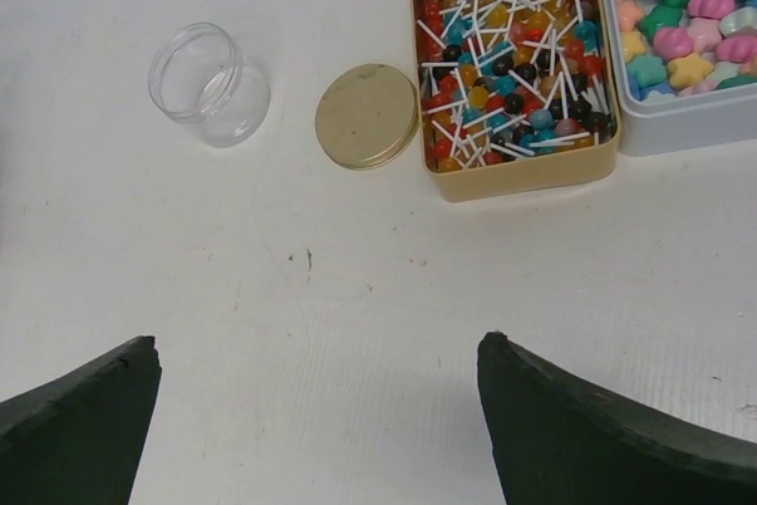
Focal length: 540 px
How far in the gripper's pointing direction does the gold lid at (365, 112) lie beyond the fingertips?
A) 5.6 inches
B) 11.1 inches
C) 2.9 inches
B) 11.1 inches
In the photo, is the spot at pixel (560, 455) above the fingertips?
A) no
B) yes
A) no
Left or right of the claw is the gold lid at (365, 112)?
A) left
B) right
B) right
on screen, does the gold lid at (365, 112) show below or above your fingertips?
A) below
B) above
B) above
